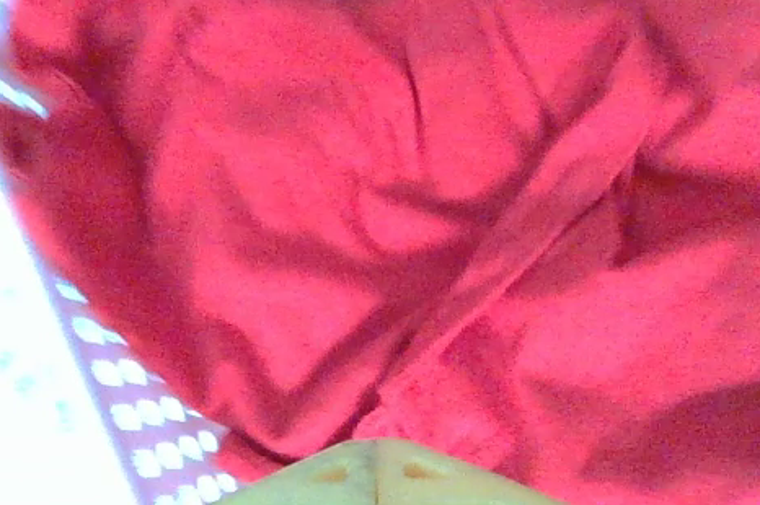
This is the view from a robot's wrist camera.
1. how far left-right is the red cloth at [537, 220] relative to the hand
I need it in cm. Answer in a sentence.
For the fingers to line up with the red cloth at [537, 220], the hand should shift 5.2 cm right.
2. How far to go forward till I'm level with the red cloth at [537, 220] in cm? Answer in a sentence.
Measured along the approach axis, the fingertips are short of the red cloth at [537, 220] by 10.8 cm.
